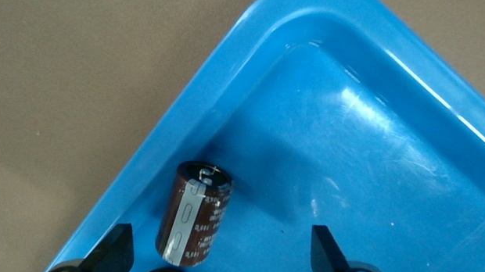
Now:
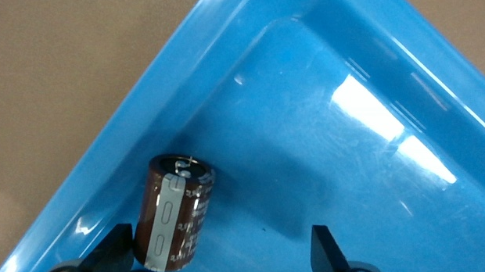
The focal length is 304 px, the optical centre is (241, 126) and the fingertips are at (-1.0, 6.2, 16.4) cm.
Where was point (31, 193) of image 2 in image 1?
[86, 190]
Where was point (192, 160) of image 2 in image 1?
[215, 169]
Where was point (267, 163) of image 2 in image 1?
[285, 170]
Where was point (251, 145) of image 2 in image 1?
[271, 154]
